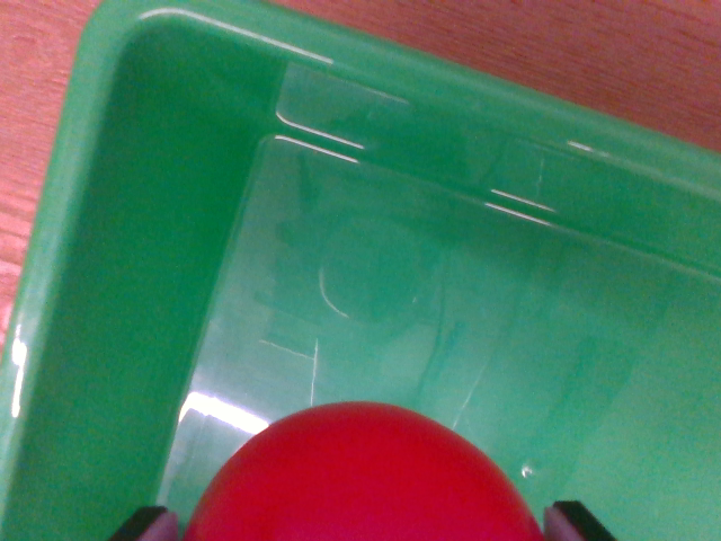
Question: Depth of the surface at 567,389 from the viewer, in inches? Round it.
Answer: 13 inches

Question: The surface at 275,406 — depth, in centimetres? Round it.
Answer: 33 centimetres

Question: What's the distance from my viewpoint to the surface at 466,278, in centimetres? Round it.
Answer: 32 centimetres

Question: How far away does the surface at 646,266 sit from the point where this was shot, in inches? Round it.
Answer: 12 inches

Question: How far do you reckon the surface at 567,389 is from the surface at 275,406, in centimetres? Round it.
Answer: 14 centimetres

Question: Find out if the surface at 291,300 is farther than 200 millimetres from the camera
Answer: Yes

